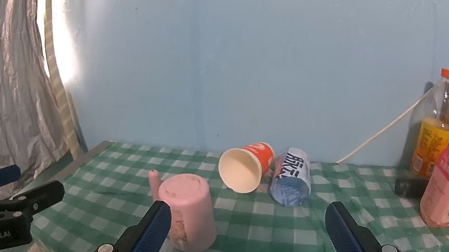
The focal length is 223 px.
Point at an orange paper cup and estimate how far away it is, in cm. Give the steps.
Pixel: (246, 169)
Endpoints: (242, 148), (252, 191)
Size in the image = sqrt((252 - 242)^2 + (191 - 148)^2) = 44 px
Real size: about 8.5 cm
Depth = focal length * real size / size in the image = 223 * 8.5 / 44 = 43.1 cm
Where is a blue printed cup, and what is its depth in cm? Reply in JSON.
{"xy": [292, 180], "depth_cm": 35.7}
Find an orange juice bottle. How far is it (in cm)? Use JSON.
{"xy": [433, 129], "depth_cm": 35.1}
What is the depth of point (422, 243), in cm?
26.0
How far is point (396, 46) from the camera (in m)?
0.376
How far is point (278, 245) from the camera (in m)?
0.304
